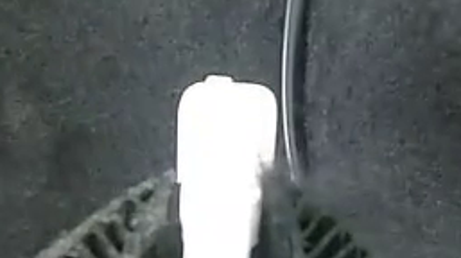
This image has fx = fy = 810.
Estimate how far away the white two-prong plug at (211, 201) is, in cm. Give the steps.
True span ≈ 1.2 cm
Endpoints: (180, 200), (261, 205)
Span in pixels = sqrt((261 - 180)^2 + (205 - 200)^2) = 81 px
Depth = focal length * true span / span in pixels = 810 * 1.2 / 81 = 12.0 cm
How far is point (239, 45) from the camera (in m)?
0.182
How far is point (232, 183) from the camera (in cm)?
12.3
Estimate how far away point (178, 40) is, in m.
0.184
